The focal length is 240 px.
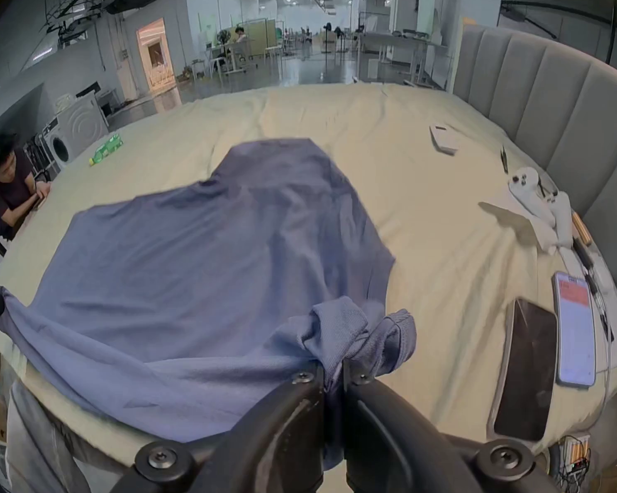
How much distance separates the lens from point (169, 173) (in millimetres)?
439

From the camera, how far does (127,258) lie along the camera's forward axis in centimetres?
29.7

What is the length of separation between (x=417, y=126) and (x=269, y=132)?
1.156 feet

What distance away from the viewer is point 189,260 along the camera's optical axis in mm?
285

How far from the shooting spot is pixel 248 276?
0.857 feet

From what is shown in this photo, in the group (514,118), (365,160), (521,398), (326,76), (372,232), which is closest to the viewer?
(521,398)

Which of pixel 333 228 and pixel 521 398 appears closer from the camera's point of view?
pixel 521 398

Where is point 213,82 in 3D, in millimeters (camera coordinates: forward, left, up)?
(3937, 2046, 3415)

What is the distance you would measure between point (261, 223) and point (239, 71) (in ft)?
18.129

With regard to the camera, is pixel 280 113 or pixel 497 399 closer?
pixel 497 399

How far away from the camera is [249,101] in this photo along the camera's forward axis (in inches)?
28.29

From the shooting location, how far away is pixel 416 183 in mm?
345

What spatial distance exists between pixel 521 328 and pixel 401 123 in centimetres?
51.4

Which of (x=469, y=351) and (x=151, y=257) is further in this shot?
(x=151, y=257)

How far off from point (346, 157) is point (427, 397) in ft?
1.254

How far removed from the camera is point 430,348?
0.618ft

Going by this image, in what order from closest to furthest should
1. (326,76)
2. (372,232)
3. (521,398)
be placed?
(521,398)
(372,232)
(326,76)

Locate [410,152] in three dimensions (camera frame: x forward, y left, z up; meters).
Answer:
(0.411, -0.195, 0.189)

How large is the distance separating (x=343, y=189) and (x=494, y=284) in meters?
0.242

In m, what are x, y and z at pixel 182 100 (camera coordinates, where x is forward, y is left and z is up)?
(3.415, 2.344, 2.670)

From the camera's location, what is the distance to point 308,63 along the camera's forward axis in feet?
13.536

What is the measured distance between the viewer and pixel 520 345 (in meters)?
0.165

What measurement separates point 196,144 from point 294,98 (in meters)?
0.361
